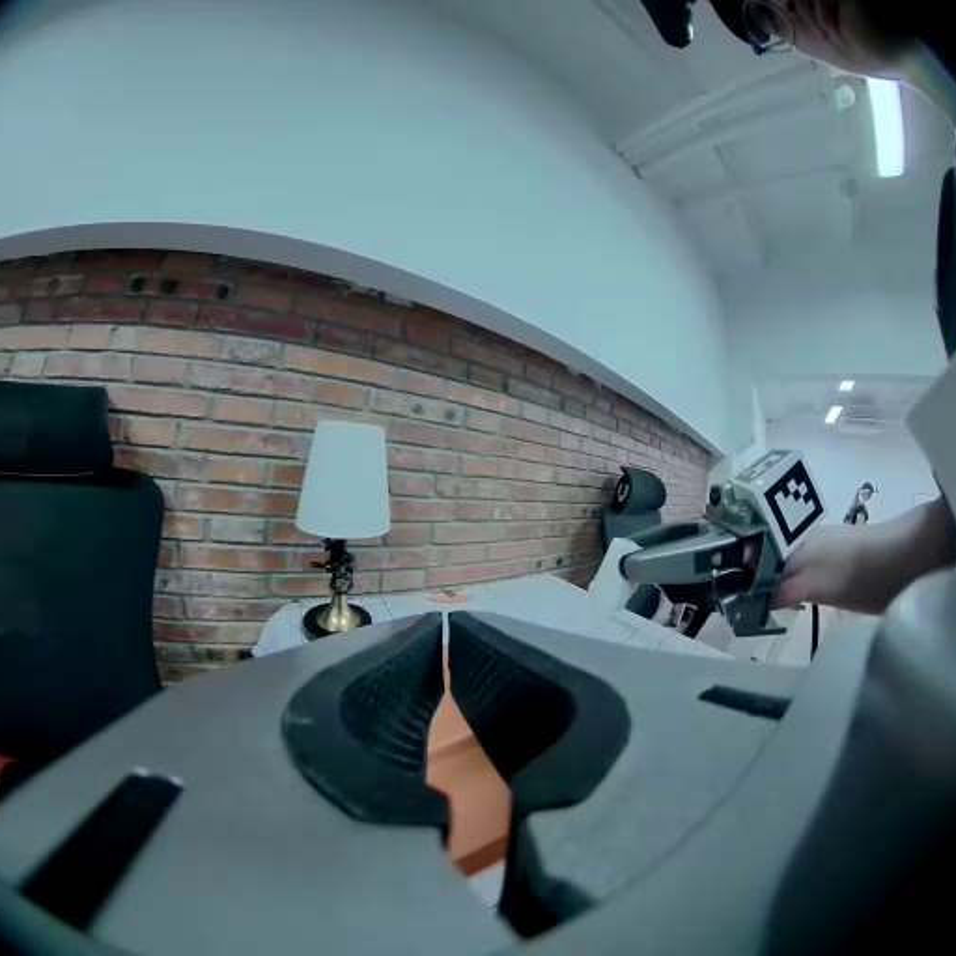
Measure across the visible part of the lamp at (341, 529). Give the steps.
Actual size ≈ 13.8 cm
Opposite edges: (299, 529), (387, 529)
Apparent size = 387 - 299 = 88 px
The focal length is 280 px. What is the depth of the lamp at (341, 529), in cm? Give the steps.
Distance = focal length · actual size / apparent size = 280 · 13.8 / 88 = 43.9 cm
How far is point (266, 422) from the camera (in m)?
0.498
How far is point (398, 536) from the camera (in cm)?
65.1
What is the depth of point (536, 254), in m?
0.590
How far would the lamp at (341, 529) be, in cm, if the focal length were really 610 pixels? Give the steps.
Distance = focal length · actual size / apparent size = 610 · 13.8 / 88 = 95.7 cm
